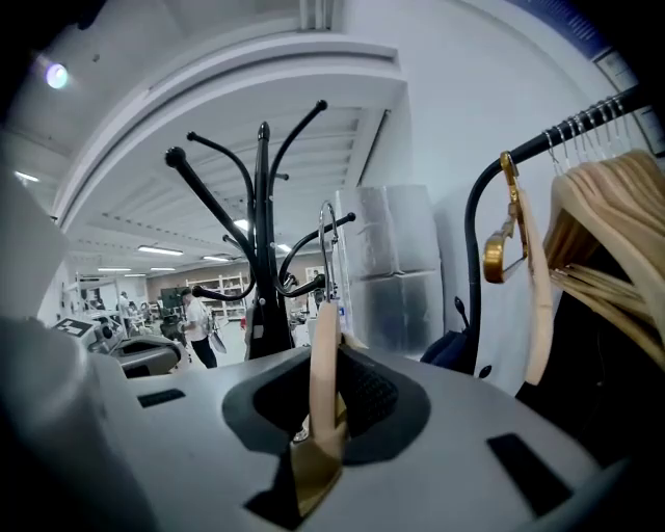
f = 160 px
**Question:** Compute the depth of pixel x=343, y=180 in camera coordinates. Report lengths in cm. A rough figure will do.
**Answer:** About 206 centimetres.

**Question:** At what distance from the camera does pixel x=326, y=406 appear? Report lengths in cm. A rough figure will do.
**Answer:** About 7 centimetres.

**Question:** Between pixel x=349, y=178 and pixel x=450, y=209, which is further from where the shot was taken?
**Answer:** Pixel x=349, y=178.

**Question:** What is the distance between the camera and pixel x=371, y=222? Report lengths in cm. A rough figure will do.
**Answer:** About 52 centimetres.

